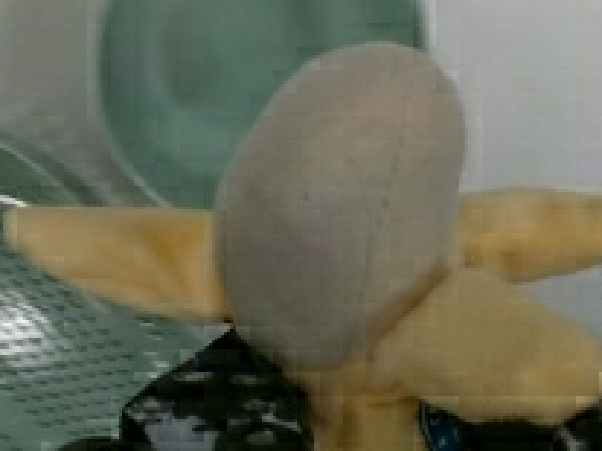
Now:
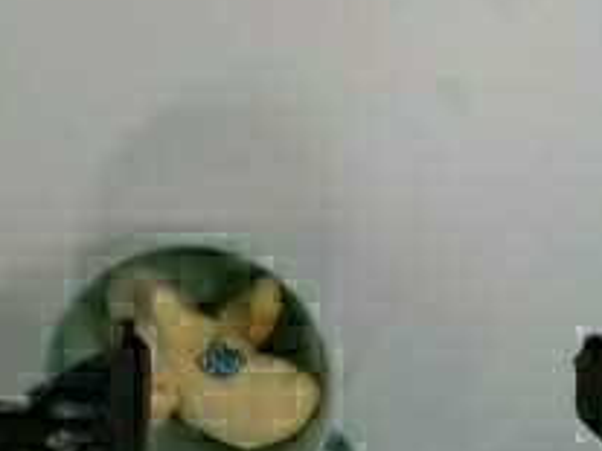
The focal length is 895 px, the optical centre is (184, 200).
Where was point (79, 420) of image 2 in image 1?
on the gripper
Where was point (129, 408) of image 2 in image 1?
on the gripper
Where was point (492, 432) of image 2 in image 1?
out of view
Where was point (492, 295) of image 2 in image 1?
out of view
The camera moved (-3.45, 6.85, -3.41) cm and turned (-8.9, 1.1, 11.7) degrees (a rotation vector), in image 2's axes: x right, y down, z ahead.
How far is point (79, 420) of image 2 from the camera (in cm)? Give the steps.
In image 1: it moves with the camera, so can't triangulate
Depth ~ 12.7 cm
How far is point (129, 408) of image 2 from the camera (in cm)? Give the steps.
In image 1: it moves with the camera, so can't triangulate
Depth ~ 13.1 cm
